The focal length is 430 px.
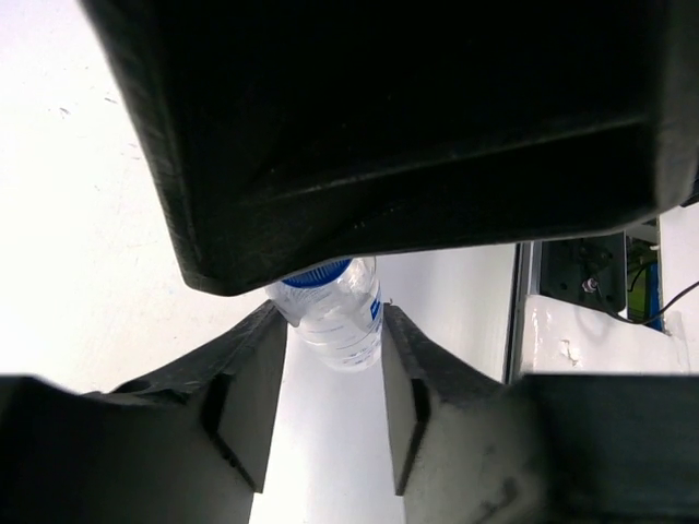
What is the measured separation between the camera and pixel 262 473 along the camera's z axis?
0.120m

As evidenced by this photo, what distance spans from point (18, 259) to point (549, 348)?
0.402 meters

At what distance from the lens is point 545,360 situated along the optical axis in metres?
0.327

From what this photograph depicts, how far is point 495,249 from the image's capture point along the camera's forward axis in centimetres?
36.3

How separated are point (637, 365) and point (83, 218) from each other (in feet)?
1.465

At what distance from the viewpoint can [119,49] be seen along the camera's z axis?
40mm

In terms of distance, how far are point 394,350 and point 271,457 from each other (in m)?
0.211

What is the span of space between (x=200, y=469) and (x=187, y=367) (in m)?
0.023

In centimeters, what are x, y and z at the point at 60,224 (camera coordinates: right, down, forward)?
(-21.8, -3.1, 32.0)

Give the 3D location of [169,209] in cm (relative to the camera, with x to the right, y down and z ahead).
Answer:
(-2.6, -0.8, 6.1)

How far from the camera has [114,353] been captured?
0.957 ft

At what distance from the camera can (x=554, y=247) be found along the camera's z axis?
1.183ft

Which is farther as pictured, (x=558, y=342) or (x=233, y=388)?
(x=558, y=342)

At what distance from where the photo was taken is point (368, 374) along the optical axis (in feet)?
1.015

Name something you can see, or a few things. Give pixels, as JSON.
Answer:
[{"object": "small clear plastic bottle", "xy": [341, 311]}]

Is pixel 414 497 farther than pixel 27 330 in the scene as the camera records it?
No

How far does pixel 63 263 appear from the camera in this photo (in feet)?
1.015

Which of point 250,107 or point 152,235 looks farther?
point 152,235
